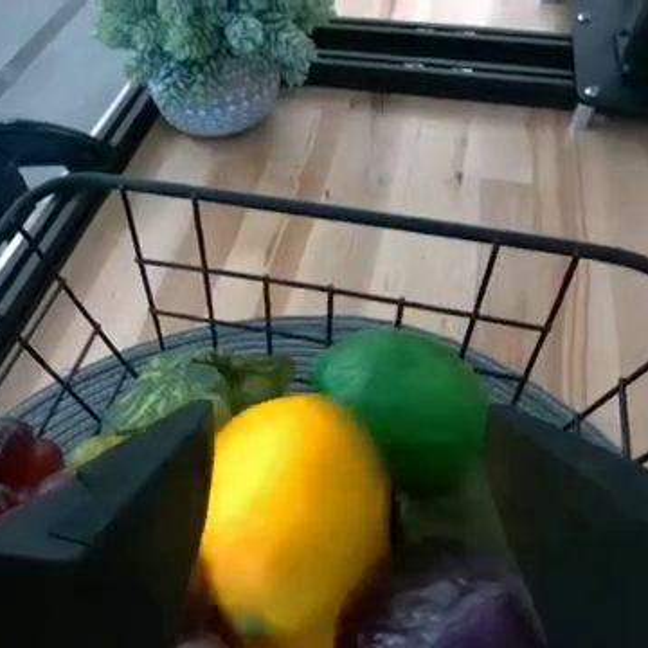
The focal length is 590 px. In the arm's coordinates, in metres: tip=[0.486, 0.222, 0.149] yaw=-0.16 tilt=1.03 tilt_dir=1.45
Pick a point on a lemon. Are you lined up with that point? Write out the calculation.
Lemon: pixel (290, 513)
Where the gripper would land if it went straight down: (361, 529)
Gap right in the picture ≈ -0.017 m
Gap up in the picture ≈ 0.001 m
Picture right, in the arm's axes = (cos(yaw), sin(yaw)) = (cos(-0.16), sin(-0.16)) = (0.987, -0.159)
Picture up, in the arm's axes = (-sin(yaw), cos(yaw)) = (0.159, 0.987)
Move = gap right × picture right + gap up × picture up = -0.017 × (0.987, -0.159) + 0.001 × (0.159, 0.987) = (-0.017, 0.004) m
New position = tip + move = (0.486, 0.222) + (-0.017, 0.004) = (0.469, 0.226) m
Length of the move = √((-0.017)² + 0.004²) = 0.017 m
Lined up (within 0.02 m)? 0.017 < 0.02, so yes
